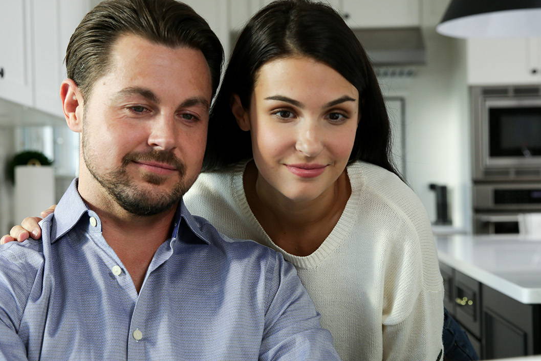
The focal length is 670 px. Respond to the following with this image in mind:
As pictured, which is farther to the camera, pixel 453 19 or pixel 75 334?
pixel 453 19

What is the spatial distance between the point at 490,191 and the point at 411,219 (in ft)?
10.9

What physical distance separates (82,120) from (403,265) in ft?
2.37

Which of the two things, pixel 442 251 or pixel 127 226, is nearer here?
pixel 127 226

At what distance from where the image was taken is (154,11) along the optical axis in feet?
3.99

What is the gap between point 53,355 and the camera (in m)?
1.01

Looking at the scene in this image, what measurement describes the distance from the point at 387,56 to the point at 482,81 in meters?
0.68

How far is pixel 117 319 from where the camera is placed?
109 centimetres

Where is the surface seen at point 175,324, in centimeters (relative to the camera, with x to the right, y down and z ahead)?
(-16, 24, 113)

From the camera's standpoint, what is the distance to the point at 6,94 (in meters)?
2.32

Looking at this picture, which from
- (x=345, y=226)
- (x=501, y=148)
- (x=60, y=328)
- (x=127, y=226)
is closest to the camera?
(x=60, y=328)

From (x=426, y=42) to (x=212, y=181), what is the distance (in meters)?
3.92

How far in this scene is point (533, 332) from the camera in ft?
5.85

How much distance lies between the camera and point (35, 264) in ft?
3.58

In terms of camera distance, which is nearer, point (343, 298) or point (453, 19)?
point (343, 298)

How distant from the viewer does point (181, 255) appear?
1.24 meters

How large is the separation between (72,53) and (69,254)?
37cm

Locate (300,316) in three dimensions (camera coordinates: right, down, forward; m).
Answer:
(0.05, 0.24, 1.21)

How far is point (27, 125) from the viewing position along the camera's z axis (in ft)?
10.6

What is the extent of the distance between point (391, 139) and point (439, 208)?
135 inches

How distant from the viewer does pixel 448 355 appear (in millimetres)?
1924

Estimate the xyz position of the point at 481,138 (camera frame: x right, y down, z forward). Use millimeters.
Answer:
(1461, -292, 4597)

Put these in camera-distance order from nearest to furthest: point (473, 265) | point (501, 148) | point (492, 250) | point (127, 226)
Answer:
point (127, 226) < point (473, 265) < point (492, 250) < point (501, 148)
